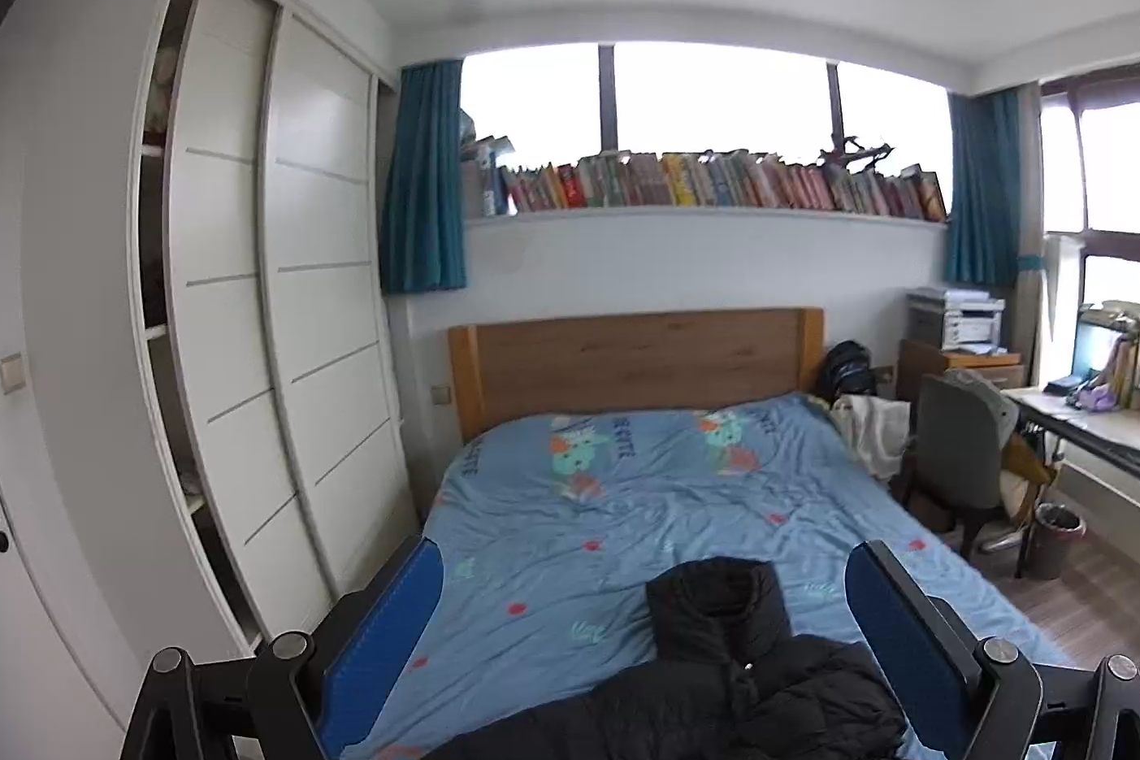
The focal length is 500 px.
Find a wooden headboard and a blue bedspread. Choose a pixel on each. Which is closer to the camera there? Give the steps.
Wooden headboard: at (697, 359), depth ≈ 202.9 cm
Blue bedspread: at (552, 520), depth ≈ 143.4 cm
Compare the depths: 143.4 < 202.9
Closer: blue bedspread
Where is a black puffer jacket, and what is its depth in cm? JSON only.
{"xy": [747, 759], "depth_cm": 58.5}
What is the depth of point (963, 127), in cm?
181.2
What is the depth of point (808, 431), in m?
1.816
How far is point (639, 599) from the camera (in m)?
1.072
